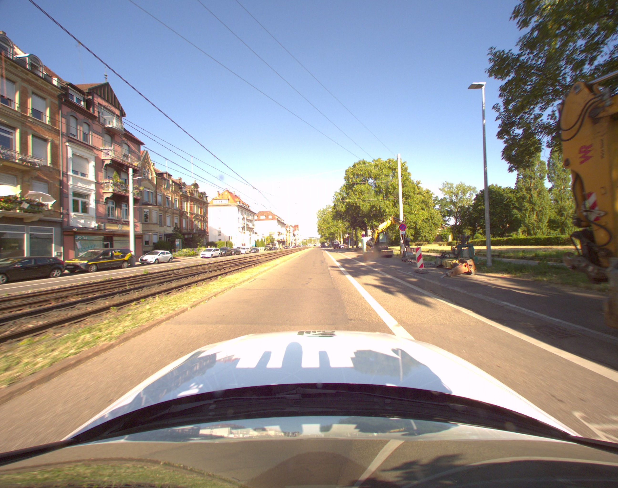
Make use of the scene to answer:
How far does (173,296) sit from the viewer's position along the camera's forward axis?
6.80 metres

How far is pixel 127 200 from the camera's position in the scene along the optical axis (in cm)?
2728

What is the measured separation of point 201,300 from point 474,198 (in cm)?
9344

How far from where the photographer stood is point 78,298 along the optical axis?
286 inches

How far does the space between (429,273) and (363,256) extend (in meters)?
16.1

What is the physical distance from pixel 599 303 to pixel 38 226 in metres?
30.5

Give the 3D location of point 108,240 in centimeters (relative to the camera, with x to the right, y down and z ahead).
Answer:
(-2209, -25, 2494)

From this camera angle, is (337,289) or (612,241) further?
(337,289)

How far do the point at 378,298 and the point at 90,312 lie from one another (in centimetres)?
753

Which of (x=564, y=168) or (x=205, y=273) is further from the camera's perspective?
(x=205, y=273)

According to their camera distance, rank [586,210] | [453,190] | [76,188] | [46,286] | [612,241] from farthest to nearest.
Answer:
1. [453,190]
2. [76,188]
3. [46,286]
4. [586,210]
5. [612,241]

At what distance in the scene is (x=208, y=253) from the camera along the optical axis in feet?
125

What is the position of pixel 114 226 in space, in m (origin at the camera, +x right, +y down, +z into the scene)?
(-21.96, -1.72, 25.52)

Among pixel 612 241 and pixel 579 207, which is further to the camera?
pixel 579 207

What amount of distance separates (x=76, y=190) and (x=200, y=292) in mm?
24201

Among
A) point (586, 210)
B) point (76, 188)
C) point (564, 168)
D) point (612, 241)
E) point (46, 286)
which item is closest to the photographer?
point (612, 241)

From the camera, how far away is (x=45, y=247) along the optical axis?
1902 cm

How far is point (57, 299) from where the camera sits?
6855 mm

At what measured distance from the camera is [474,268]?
969 cm

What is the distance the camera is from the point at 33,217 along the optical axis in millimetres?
17525

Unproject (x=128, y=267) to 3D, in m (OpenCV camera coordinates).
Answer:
(-17.88, 2.40, 22.39)

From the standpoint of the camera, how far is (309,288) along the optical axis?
8.21 meters

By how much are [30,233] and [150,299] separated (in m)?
20.9
